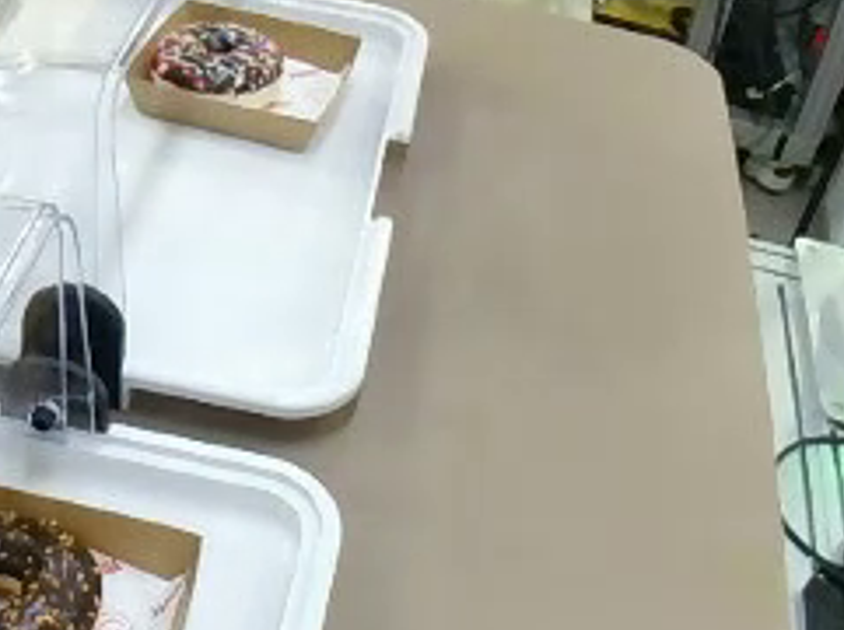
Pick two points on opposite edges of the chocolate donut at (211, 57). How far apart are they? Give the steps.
Physical size ≈ 8.9 cm
Opposite edges: (155, 57), (281, 57)
Size in the image = 281 - 155 = 126 px
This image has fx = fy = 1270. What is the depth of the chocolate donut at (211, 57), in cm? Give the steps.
Depth = focal length * physical size / size in the image = 1270 * 8.9 / 126 = 89.7 cm
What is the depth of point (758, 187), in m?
2.455
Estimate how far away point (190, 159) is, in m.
0.831
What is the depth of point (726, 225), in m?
0.858
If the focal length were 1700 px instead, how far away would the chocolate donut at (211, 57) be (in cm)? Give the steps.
Depth = focal length * physical size / size in the image = 1700 * 8.9 / 126 = 120.1 cm
